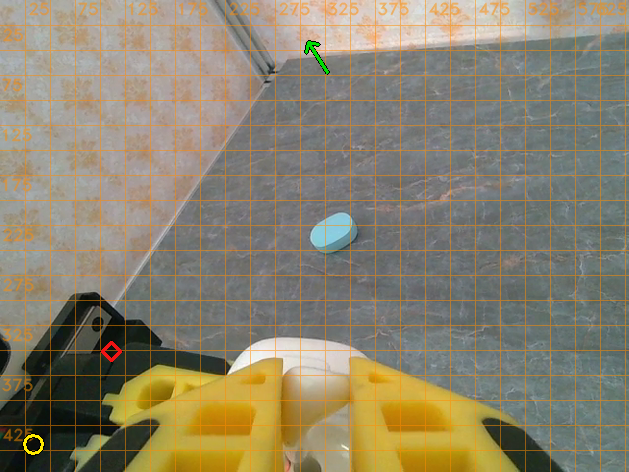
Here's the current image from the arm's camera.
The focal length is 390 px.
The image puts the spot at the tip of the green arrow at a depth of 76.5 cm.
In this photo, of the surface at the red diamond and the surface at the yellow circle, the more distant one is the surface at the red diamond.
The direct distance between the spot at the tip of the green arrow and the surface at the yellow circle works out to 78.9 cm.
